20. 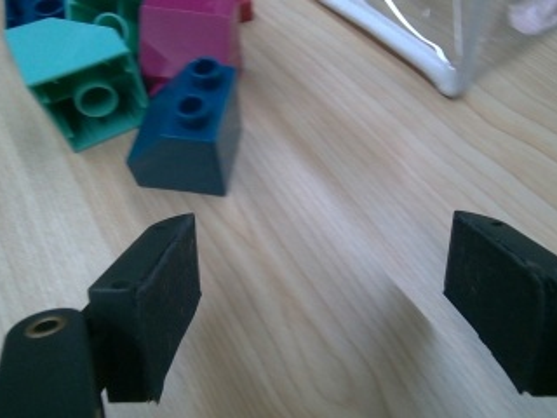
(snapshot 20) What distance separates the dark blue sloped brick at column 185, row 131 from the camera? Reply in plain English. Roughly 111 mm from the viewpoint.
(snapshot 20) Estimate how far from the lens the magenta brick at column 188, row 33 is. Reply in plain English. I'd say 128 mm.
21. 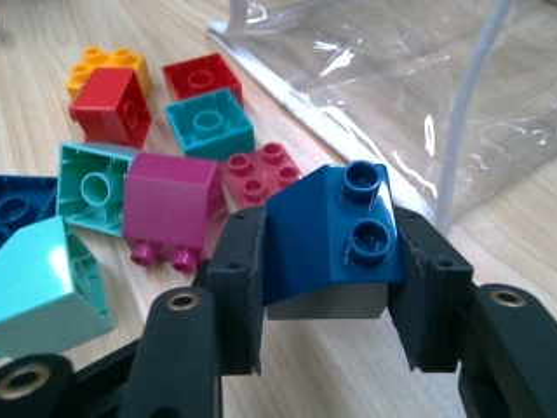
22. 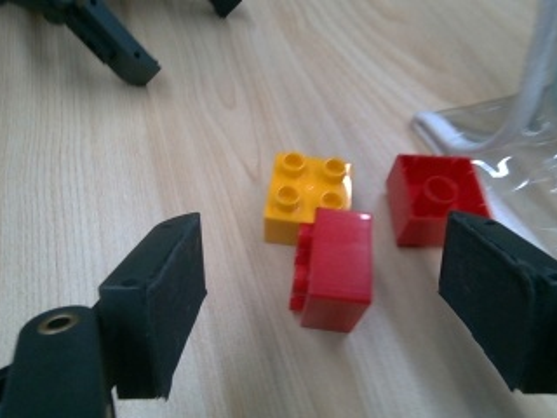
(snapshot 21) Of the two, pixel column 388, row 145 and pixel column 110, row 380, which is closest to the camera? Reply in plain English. Pixel column 110, row 380 is nearer the lens.
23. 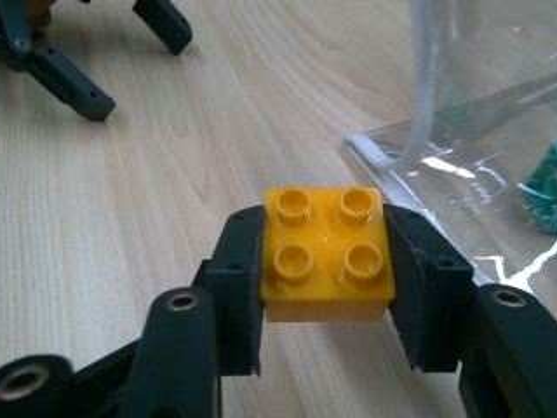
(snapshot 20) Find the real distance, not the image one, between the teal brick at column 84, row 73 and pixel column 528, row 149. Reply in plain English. They're about 162 mm apart.
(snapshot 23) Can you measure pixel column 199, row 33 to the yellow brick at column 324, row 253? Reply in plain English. ~248 mm
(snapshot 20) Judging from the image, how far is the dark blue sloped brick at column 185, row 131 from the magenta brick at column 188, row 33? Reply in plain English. 40 mm or so.
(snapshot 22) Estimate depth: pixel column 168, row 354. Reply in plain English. 74 mm or so.
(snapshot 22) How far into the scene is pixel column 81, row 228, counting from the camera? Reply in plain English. About 154 mm from the camera.
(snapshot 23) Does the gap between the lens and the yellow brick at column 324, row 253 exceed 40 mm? Yes.
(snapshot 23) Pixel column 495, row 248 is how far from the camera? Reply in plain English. Looks like 178 mm.
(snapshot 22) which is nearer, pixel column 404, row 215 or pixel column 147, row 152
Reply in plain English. Pixel column 404, row 215 is the nearer one.
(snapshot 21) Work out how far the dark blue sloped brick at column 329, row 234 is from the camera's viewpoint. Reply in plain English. 80 mm.
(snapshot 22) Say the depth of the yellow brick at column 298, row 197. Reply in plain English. 137 mm, roughly.
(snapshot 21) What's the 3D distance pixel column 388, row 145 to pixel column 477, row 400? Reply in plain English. The distance is about 144 mm.
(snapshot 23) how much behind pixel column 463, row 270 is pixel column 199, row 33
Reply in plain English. My estimate is 214 mm.
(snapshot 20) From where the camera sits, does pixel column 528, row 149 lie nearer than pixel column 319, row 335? No.
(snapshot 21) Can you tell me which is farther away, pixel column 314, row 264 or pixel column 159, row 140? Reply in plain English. That would be pixel column 159, row 140.
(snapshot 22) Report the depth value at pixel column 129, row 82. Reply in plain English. The depth is 198 mm.
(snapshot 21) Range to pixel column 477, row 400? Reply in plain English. Somewhere near 62 mm.
